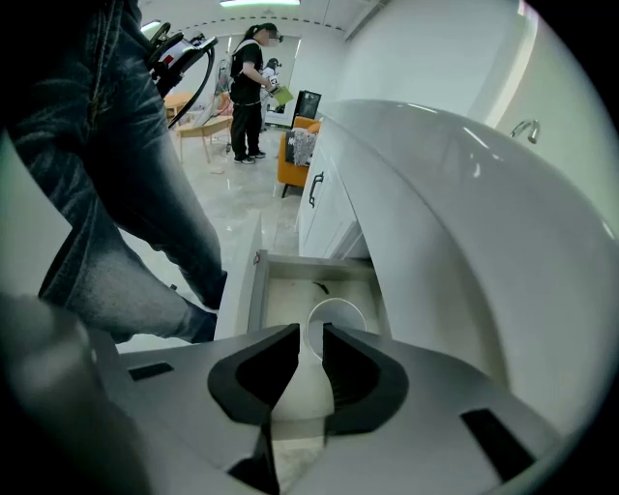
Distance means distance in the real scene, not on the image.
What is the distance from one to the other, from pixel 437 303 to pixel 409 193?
0.303ft

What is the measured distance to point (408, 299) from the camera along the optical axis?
0.329 feet

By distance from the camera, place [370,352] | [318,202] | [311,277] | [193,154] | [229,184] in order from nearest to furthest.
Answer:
[370,352], [311,277], [318,202], [229,184], [193,154]

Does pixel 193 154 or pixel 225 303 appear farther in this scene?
pixel 193 154

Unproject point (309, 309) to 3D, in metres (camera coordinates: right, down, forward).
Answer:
(-0.001, 0.100, 0.244)

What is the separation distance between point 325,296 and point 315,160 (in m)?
0.592

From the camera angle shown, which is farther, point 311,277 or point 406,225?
point 311,277

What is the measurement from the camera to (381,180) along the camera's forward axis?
0.149 meters

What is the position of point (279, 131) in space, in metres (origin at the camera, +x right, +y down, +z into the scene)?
(-0.696, -2.801, 2.702)

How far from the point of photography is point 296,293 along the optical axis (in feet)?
0.839

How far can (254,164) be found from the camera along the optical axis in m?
1.534

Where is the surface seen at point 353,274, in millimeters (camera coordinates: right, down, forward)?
(83, 40, 264)

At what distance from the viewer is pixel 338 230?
270 millimetres

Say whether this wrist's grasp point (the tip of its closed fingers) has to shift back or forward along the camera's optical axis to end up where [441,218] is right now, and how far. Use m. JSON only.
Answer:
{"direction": "back", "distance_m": 0.029}

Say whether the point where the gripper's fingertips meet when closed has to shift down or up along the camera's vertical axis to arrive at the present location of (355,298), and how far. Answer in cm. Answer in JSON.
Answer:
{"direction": "down", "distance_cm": 3.6}

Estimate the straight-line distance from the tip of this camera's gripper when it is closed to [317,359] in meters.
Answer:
0.151

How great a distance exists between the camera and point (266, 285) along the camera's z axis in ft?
0.651

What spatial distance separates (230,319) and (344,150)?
34.6 cm

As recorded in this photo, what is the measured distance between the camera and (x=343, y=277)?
10.78 inches

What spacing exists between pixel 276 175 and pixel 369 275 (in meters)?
1.576

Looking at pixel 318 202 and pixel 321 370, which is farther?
pixel 318 202

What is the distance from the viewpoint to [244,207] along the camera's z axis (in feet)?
3.601

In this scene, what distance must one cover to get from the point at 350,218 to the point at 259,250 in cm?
15.0

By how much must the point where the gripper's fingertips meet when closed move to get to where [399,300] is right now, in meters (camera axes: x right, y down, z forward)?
(0.085, -0.012, 0.003)

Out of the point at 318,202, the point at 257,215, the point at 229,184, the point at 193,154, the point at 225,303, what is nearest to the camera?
the point at 225,303

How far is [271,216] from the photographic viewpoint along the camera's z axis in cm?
110.2

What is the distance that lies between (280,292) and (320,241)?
0.193m
